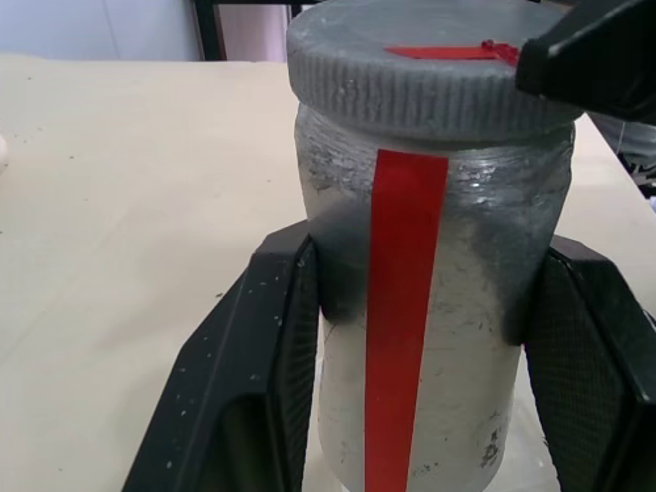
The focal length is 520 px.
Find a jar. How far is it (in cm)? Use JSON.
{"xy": [429, 323], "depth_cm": 7.6}
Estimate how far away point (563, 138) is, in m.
0.071
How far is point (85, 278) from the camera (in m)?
0.317
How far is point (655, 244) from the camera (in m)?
0.346
